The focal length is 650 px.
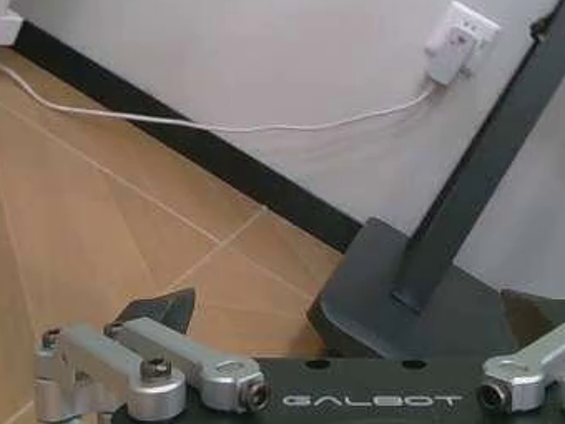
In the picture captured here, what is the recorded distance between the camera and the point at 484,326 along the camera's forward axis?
0.819 metres

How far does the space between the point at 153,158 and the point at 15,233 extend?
0.394 metres

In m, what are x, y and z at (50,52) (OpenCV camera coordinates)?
(-0.396, -0.274, 1.112)

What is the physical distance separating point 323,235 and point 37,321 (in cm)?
59.0

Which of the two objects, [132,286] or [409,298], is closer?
[132,286]

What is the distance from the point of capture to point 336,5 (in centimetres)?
99.7

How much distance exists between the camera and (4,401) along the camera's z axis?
456 mm

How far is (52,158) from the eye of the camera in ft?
2.705

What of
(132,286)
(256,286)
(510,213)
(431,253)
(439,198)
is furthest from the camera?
(510,213)

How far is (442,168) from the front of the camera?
1012mm

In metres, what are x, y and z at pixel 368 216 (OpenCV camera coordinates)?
(0.140, 0.008, 1.055)

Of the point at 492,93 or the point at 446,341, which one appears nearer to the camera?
the point at 446,341

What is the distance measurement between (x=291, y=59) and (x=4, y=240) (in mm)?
563

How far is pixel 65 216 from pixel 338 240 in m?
0.479

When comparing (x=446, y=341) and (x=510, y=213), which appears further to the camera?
(x=510, y=213)

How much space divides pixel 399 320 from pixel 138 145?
1.744 feet

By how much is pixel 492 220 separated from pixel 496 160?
32.4 centimetres

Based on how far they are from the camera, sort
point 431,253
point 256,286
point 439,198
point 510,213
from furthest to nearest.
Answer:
point 510,213 > point 439,198 > point 256,286 > point 431,253

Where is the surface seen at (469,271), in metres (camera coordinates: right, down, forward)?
(0.299, 0.095, 1.036)

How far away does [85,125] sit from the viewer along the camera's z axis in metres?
0.987

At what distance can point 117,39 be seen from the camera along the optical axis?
108.9 cm

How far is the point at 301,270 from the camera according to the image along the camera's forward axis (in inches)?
36.36

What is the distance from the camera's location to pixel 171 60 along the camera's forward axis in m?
1.076
